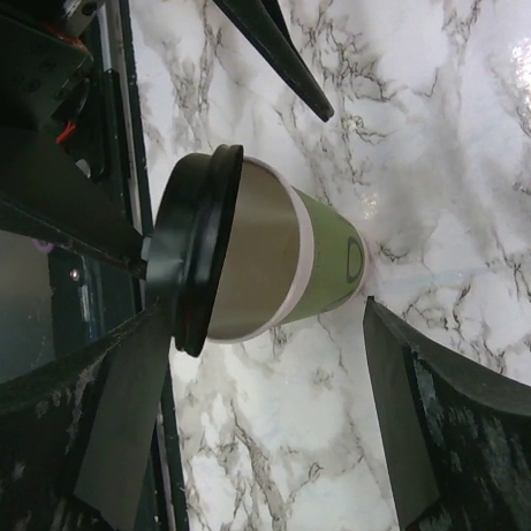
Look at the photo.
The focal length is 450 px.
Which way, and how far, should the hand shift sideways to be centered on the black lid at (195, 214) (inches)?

1.0 left

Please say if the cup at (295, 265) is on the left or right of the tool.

right

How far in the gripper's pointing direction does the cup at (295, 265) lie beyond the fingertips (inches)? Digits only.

1.6

